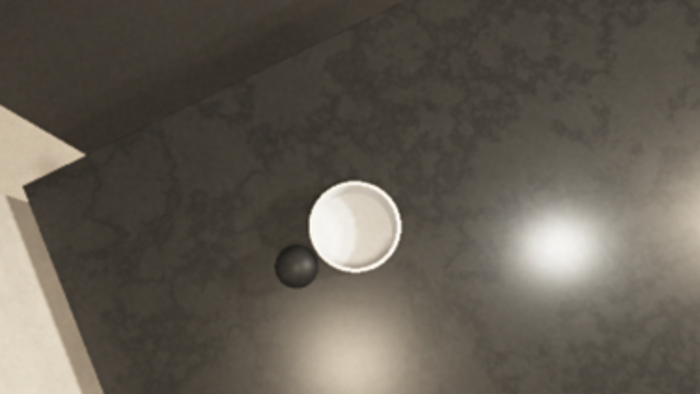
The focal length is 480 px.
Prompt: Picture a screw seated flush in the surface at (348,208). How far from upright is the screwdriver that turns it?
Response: 0 deg

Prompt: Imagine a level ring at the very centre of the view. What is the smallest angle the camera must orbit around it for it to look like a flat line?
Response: 78 deg

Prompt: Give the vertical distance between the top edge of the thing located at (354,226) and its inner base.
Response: 51 millimetres

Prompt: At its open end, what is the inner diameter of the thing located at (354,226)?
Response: 127 millimetres

